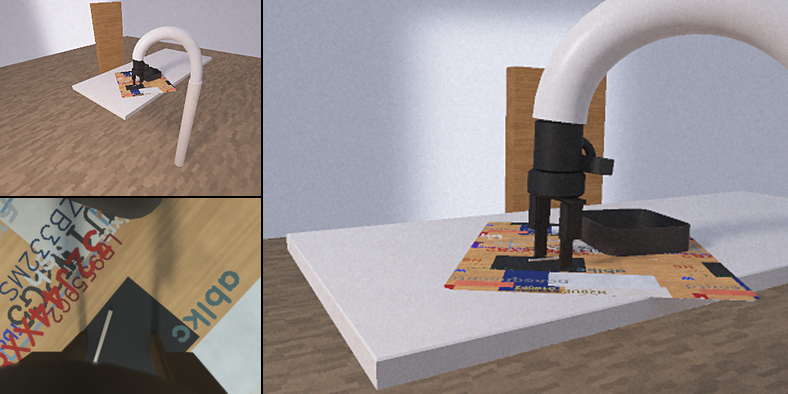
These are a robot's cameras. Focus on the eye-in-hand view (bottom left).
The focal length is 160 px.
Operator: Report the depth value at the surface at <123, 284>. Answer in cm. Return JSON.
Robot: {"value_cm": 12.7}
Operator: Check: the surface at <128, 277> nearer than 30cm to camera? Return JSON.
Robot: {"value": true}
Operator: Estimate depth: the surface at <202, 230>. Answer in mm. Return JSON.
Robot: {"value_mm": 120}
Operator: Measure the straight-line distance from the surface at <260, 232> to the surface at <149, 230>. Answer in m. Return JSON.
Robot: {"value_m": 0.081}
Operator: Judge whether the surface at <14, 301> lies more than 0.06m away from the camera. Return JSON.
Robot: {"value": true}
